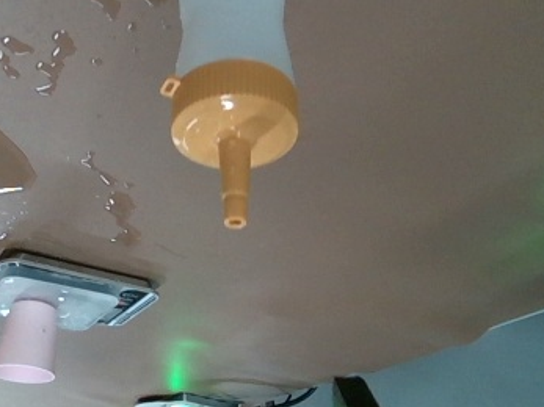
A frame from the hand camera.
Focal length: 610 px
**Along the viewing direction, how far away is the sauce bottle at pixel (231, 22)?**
9.7 inches from the camera.

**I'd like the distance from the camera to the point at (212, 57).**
It's roughly 9.4 inches from the lens.

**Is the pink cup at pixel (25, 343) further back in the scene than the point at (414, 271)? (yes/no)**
no

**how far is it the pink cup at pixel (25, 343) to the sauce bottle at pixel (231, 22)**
22.0 inches

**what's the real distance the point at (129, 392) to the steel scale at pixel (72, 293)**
26.8 inches or so.

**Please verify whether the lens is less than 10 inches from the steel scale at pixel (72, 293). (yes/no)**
no

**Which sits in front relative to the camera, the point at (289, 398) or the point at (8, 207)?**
the point at (8, 207)

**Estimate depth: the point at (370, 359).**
Somewhere near 44.3 inches.

